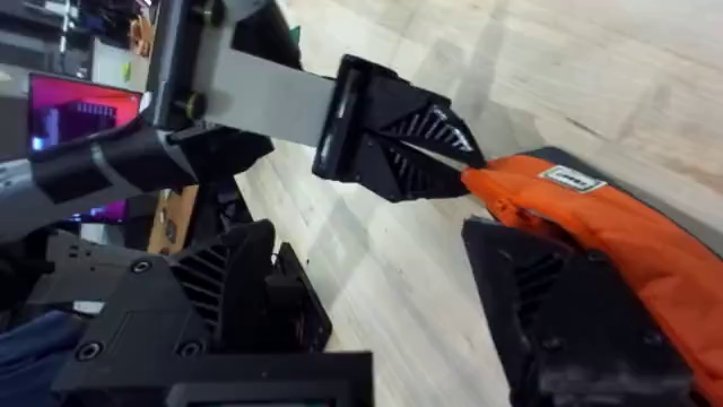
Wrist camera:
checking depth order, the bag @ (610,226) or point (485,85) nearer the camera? The bag @ (610,226).
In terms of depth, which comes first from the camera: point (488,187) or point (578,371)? Point (578,371).
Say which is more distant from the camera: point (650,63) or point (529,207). Point (650,63).
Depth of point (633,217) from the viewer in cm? 22.7 cm.
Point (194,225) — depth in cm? 162.0 cm.
